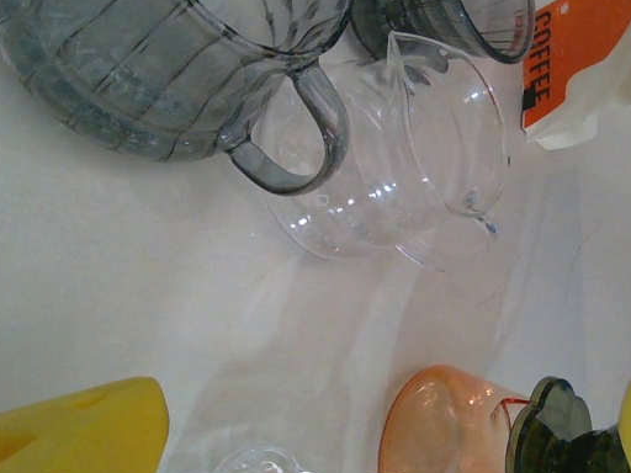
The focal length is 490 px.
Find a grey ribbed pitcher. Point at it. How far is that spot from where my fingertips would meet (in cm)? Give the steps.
Where the fingertips would meet: pixel (394, 402), depth ≈ 9.4 cm
Grey ribbed pitcher: pixel (159, 37), depth ≈ 13.9 cm
Forward = object depth − fingertip depth = 13.9 − 9.4 = 4.5 cm
Right of the fingertips ≈ -6.7 cm
Down from the fingertips ≈ -8.8 cm
Straight-line distance = √(forward² + right² + down²) = √(4.5² + (-6.7)² + (-8.8)²) = 11.9 cm
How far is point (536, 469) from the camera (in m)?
0.24
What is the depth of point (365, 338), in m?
0.29
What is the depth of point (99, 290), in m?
0.19
